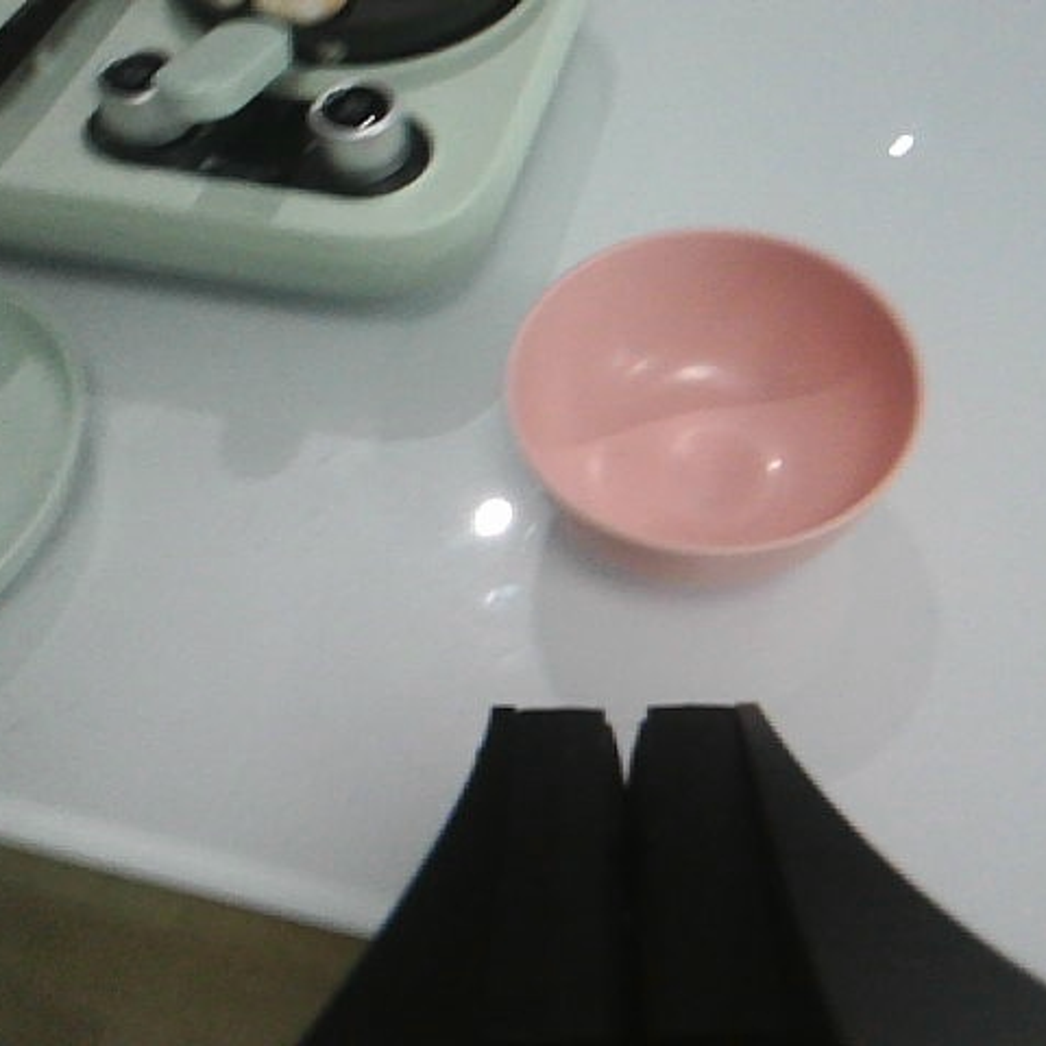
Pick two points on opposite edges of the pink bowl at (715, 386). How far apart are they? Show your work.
Real size ≈ 13.1 cm
Opposite edges: (508, 393), (920, 393)
Apparent size = 920 - 508 = 412 px
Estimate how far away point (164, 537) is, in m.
0.381
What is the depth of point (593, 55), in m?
0.535
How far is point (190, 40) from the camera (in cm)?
44.2
